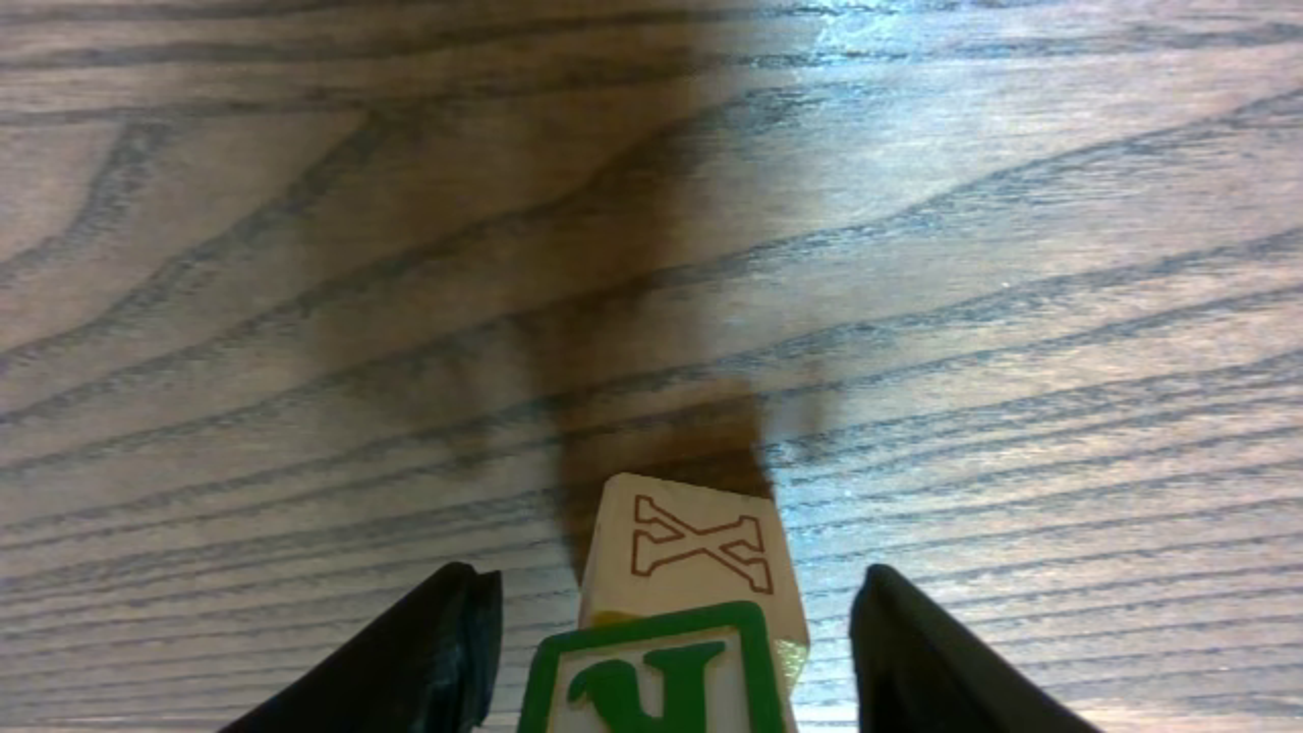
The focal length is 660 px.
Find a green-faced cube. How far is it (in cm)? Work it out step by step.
Location: (666, 672)
Edge pixels: (532, 666), (774, 666)
Size in pixels = 774 − 532 = 242 px
Real size ≈ 2.9 cm
Distance = focal length × real size / size in pixels = 660 × 2.9 / 242 = 7.9 cm
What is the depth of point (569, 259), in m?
0.095
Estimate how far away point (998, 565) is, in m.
0.118
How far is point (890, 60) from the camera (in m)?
0.082
